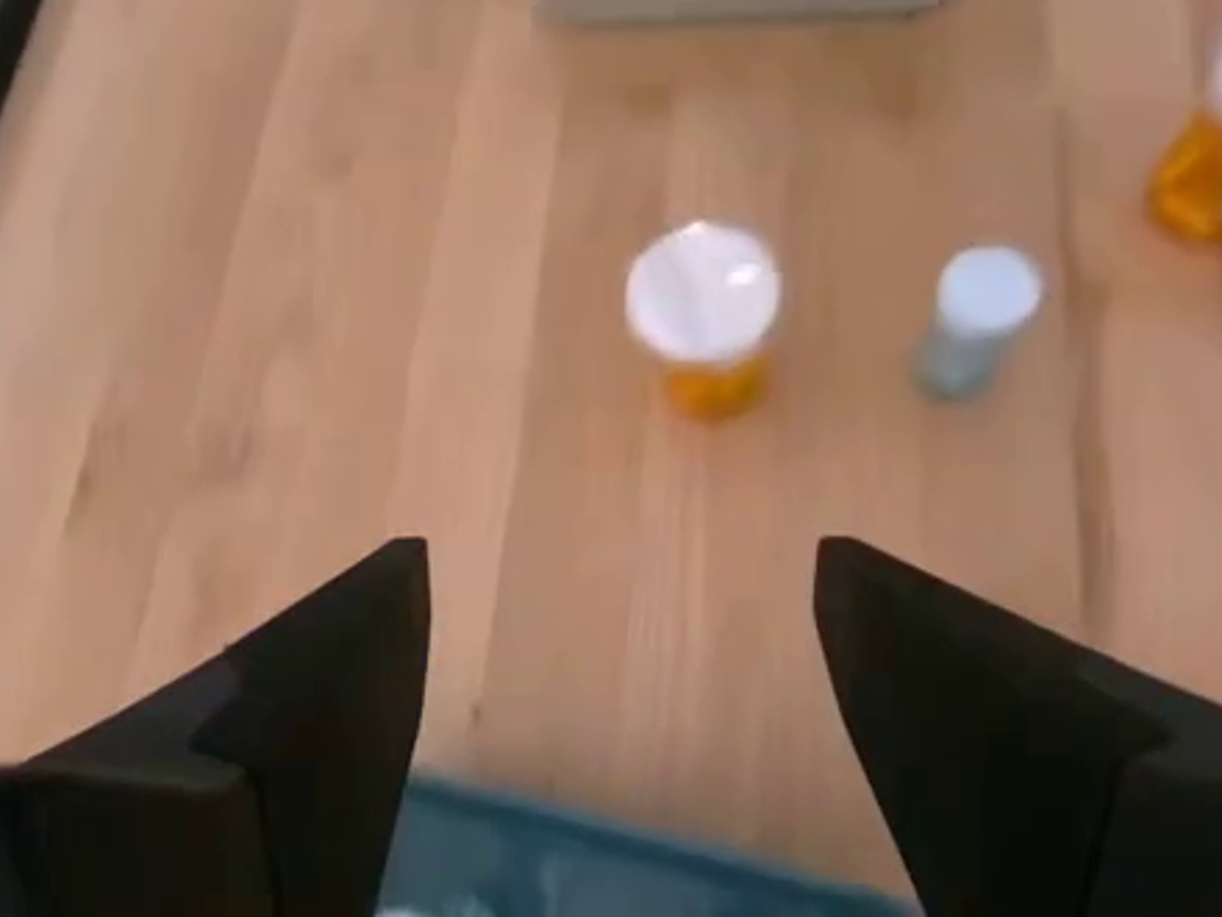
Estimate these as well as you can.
Question: Measure the width of the small white-capped bottle seen at (x=992, y=290) from the image. Roughly is fine.
Answer: My estimate is 2 cm.

Question: How wide must the gripper open to fit around the round white cap seen at (x=701, y=282)? Roughly is fine.
Answer: 4 cm

Question: What distance is the round white cap seen at (x=701, y=282) from the camera at? Roughly is fine.
Answer: 27 cm, roughly.

